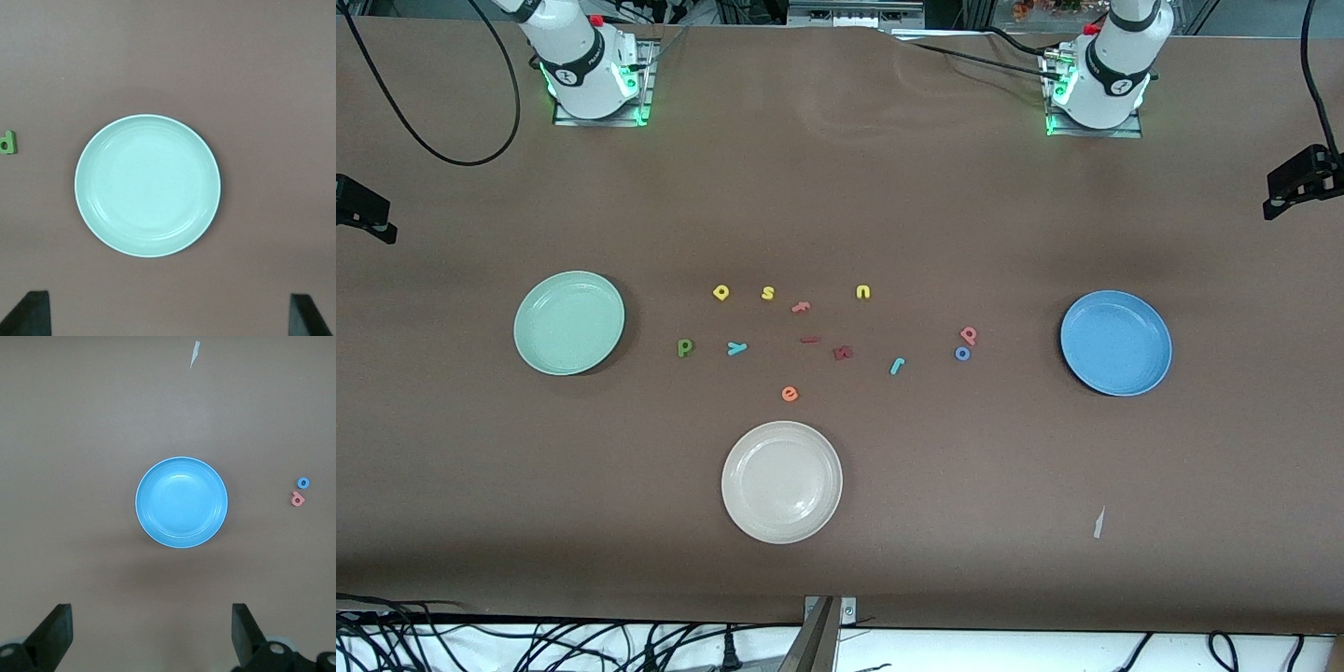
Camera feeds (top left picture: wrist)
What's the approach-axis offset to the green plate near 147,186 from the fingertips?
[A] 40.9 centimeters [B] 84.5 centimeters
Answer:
[A] 40.9 centimeters
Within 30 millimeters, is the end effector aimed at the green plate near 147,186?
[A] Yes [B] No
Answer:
[B] No
